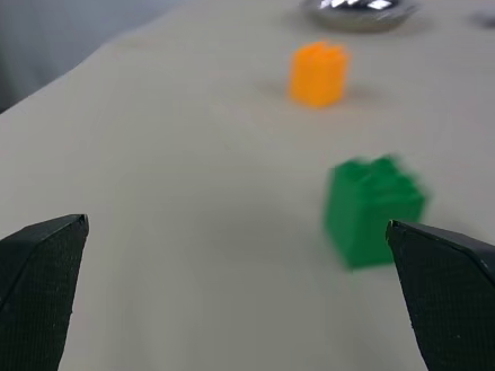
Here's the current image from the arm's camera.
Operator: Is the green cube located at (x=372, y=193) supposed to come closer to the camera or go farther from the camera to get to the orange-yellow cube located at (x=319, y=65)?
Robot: farther
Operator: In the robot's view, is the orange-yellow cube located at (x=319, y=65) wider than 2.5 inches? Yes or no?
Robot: no
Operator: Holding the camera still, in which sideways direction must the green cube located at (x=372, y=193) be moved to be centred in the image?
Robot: left
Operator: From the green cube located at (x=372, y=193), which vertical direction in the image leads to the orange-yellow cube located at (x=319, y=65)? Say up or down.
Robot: up
